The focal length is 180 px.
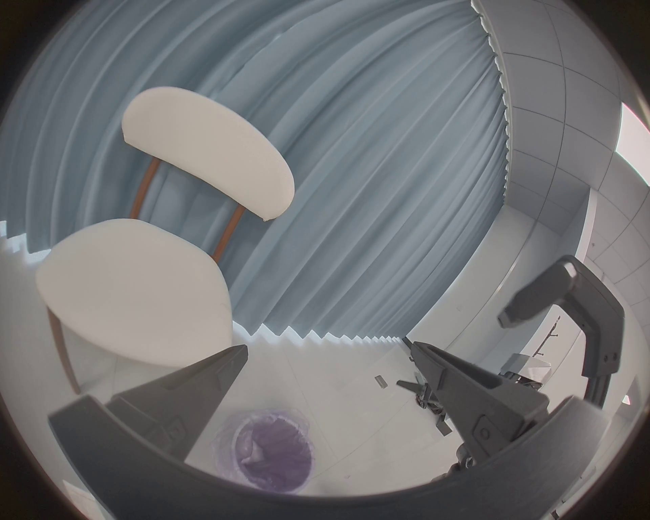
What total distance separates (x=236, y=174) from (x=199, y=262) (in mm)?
253

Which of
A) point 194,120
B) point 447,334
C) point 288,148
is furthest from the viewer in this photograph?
point 447,334

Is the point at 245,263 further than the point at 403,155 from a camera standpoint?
No

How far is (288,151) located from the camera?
570mm

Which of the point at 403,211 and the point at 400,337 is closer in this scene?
the point at 403,211

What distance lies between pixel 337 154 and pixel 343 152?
0.054 m

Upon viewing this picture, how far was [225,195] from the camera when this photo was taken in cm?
49.6

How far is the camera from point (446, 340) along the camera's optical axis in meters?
2.174

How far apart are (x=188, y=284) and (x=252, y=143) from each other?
1.273ft

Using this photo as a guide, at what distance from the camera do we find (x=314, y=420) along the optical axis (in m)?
0.640

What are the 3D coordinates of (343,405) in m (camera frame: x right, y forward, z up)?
(0.104, 0.817, -0.823)

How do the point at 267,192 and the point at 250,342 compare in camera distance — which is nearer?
the point at 267,192

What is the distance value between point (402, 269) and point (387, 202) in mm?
672

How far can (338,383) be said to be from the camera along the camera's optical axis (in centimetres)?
97.1

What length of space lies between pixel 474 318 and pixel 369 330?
1775 millimetres

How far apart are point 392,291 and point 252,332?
1.110m

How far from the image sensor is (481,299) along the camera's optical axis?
2000 millimetres

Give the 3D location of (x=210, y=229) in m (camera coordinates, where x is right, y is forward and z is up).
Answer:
(-0.379, 0.517, 0.101)

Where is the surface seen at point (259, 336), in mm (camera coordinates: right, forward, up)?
(-368, 909, -429)

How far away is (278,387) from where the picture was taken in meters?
0.700

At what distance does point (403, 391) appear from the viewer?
50.19 inches

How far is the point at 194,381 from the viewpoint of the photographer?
49 millimetres

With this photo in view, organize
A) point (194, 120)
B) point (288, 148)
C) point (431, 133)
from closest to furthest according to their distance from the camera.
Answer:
point (194, 120) < point (288, 148) < point (431, 133)
